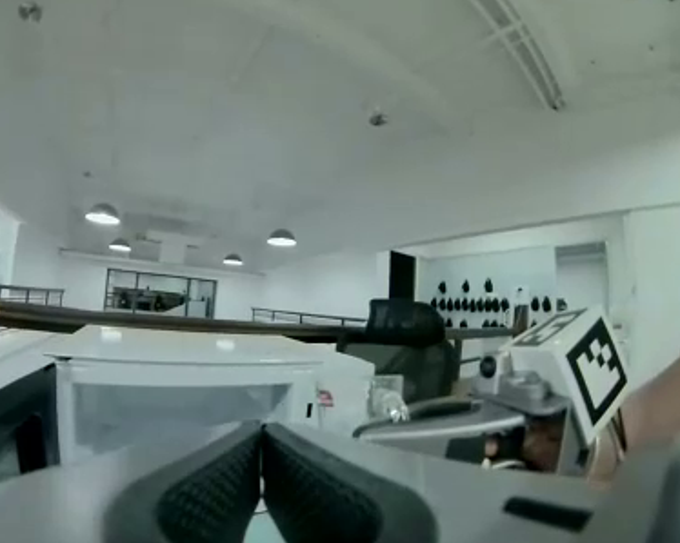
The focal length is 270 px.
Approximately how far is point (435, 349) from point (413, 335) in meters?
0.14

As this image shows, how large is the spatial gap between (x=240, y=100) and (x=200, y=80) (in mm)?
563

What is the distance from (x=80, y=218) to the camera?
4.48 meters

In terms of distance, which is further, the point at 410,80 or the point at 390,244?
the point at 390,244

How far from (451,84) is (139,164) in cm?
483.9

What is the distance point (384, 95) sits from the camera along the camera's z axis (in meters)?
3.11

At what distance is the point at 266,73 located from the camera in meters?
2.64

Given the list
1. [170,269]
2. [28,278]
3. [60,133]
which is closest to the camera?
[60,133]

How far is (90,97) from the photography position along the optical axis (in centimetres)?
214.7

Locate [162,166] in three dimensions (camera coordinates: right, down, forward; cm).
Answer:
(-301.1, -194.1, 398.4)

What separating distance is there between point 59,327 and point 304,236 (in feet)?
18.93

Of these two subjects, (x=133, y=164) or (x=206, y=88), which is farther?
(x=133, y=164)

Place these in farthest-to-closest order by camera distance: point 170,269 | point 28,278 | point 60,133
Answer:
1. point 170,269
2. point 28,278
3. point 60,133

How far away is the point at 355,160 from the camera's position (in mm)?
4500

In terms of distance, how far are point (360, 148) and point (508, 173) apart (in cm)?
208.8

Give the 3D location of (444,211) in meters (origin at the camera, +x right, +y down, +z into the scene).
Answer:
(1.487, -0.839, 3.907)

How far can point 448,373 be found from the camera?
111.2cm

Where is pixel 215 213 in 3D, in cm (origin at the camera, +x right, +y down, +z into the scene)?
(-287.2, -142.1, 591.1)

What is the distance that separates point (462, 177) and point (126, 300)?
7.44m

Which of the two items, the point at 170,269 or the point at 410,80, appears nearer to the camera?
the point at 410,80

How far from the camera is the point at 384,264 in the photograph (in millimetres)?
5201

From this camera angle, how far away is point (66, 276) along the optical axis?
15.135ft

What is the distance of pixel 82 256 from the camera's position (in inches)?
192.95
